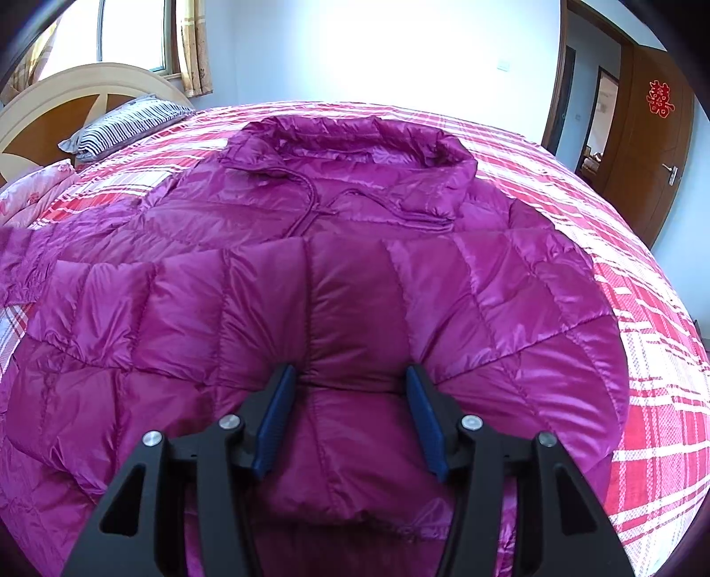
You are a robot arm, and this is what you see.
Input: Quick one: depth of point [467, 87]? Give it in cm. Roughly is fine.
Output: 127
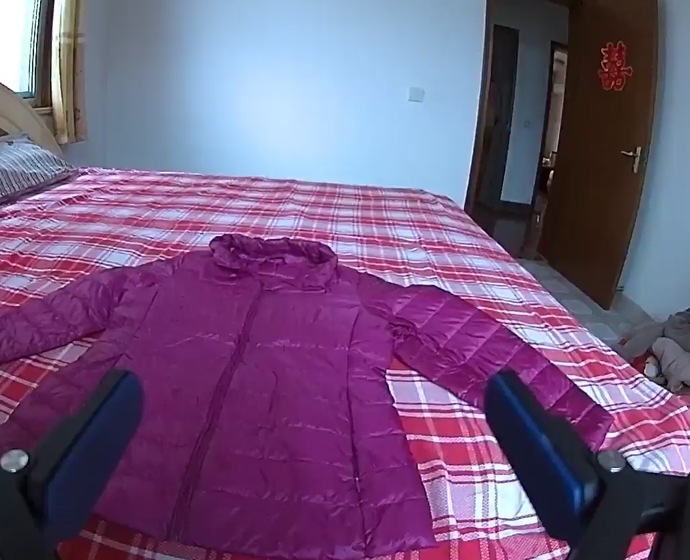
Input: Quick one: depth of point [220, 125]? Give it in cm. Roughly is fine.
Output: 226
